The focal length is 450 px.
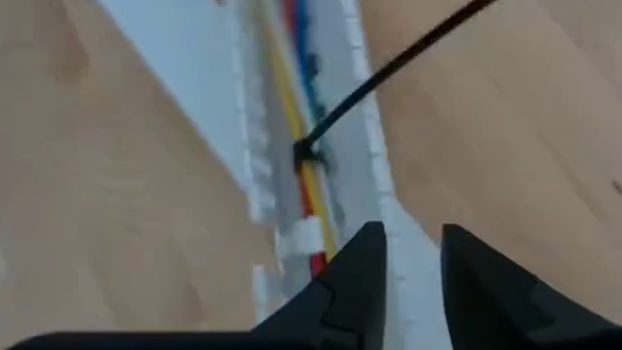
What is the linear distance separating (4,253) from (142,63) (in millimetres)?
123

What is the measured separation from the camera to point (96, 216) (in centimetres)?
24.6

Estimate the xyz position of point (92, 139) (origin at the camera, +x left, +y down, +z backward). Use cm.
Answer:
(11.7, -2.0, -25.7)

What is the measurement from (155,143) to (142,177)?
0.063 ft

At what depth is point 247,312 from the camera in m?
0.212

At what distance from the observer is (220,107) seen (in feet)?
0.783

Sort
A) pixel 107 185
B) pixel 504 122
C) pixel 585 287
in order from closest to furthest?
pixel 585 287 → pixel 504 122 → pixel 107 185

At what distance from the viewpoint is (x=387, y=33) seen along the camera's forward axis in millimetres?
223

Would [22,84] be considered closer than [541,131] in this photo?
No

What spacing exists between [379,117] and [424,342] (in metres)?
0.104

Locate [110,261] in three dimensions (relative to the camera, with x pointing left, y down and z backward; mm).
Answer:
(100, 43, -238)

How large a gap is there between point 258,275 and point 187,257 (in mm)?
38

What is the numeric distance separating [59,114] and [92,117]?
0.072ft

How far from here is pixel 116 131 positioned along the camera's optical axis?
0.834ft

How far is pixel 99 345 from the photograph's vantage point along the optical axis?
0.124ft

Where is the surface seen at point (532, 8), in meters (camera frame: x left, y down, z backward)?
(-0.108, -0.081, -0.205)

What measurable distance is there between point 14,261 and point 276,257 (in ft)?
0.474

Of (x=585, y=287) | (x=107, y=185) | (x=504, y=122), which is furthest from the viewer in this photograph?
(x=107, y=185)

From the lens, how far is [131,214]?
0.788 feet

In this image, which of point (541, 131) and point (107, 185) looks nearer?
point (541, 131)

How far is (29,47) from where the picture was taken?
28.4 centimetres

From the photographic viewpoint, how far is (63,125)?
0.265m

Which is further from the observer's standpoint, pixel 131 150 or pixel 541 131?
pixel 131 150
